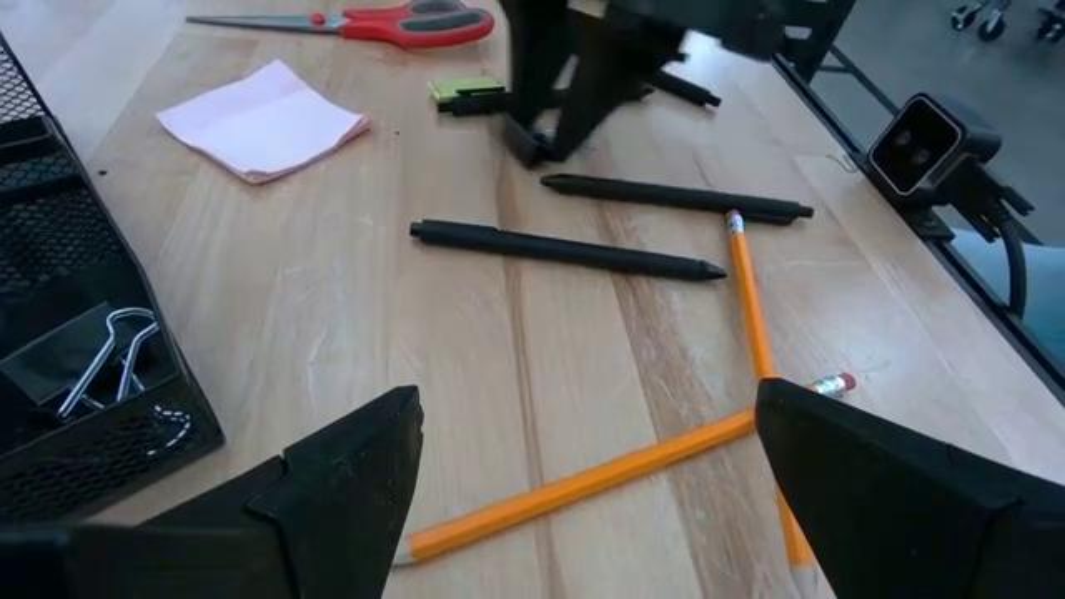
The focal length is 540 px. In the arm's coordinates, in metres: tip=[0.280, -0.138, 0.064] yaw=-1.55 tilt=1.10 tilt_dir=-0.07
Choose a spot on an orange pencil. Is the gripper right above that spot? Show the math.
Orange pencil: at (516, 509)
Spot straight below the gripper: (527, 531)
Gap right in the image: about -0.004 m
Gap up in the image: about 0.005 m
Image right, in the arm's axes = (cos(yaw), sin(yaw)) = (cos(-1.55), sin(-1.55)) = (0.021, -1.000)
Image up, in the arm's axes = (-sin(yaw), cos(yaw)) = (1.000, 0.021)
Move = gap right * image right + gap up * image up = -0.004 * (0.021, -1.000) + 0.005 * (1.000, 0.021) = (0.005, 0.004) m
New position = tip + move = (0.280, -0.138) + (0.005, 0.004) = (0.285, -0.134) m
Length of the move = sqrt(0.005^2 + 0.004^2) = 0.006 m
Lined up (within 0.02 m)? 0.006 < 0.02, so yes
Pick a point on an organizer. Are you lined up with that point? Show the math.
Organizer: at (79, 458)
Spot straight below the gripper: (527, 531)
Gap right in the image: about -0.120 m
Gap up in the image: about 0.003 m
Image right, in the arm's axes = (cos(yaw), sin(yaw)) = (cos(-1.55), sin(-1.55)) = (0.021, -1.000)
Image up, in the arm's axes = (-sin(yaw), cos(yaw)) = (1.000, 0.021)
Move = gap right * image right + gap up * image up = -0.120 * (0.021, -1.000) + 0.003 * (1.000, 0.021) = (0.000, 0.120) m
New position = tip + move = (0.280, -0.138) + (0.000, 0.120) = (0.280, -0.018) m
Length of the move = sqrt(0.000^2 + 0.120^2) = 0.120 m
Lined up (within 0.02 m)? 0.120 >= 0.02, so no
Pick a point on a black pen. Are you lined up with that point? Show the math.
Black pen: at (478, 238)
Spot straight below the gripper: (527, 531)
Gap right in the image: about -0.024 m
Gap up in the image: about 0.122 m
Image right, in the arm's axes = (cos(yaw), sin(yaw)) = (cos(-1.55), sin(-1.55)) = (0.021, -1.000)
Image up, in the arm's axes = (-sin(yaw), cos(yaw)) = (1.000, 0.021)
Move = gap right * image right + gap up * image up = -0.024 * (0.021, -1.000) + 0.122 * (1.000, 0.021) = (0.121, 0.027) m
New position = tip + move = (0.280, -0.138) + (0.121, 0.027) = (0.401, -0.111) m
Length of the move = sqrt(0.121^2 + 0.027^2) = 0.124 m
Lined up (within 0.02 m)? 0.124 >= 0.02, so no
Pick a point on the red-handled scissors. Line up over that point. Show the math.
Red-handled scissors: at (426, 24)
Spot straight below the gripper: (527, 531)
Gap right in the image: about -0.075 m
Gap up in the image: about 0.322 m
Image right, in the arm's axes = (cos(yaw), sin(yaw)) = (cos(-1.55), sin(-1.55)) = (0.021, -1.000)
Image up, in the arm's axes = (-sin(yaw), cos(yaw)) = (1.000, 0.021)
Move = gap right * image right + gap up * image up = -0.075 * (0.021, -1.000) + 0.322 * (1.000, 0.021) = (0.320, 0.082) m
New position = tip + move = (0.280, -0.138) + (0.320, 0.082) = (0.600, -0.056) m
Length of the move = sqrt(0.320^2 + 0.082^2) = 0.330 m
Already lined up (within 0.02 m)? 0.330 >= 0.02, so no
